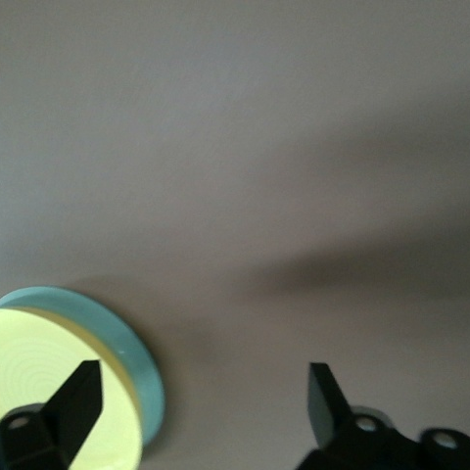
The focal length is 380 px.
Question: I need to center on the yellow plate at column 4, row 359. Shift left or right?
Answer: left

Question: How far is the yellow plate at column 4, row 359 from me, looking through this camera?
Answer: about 31.7 cm

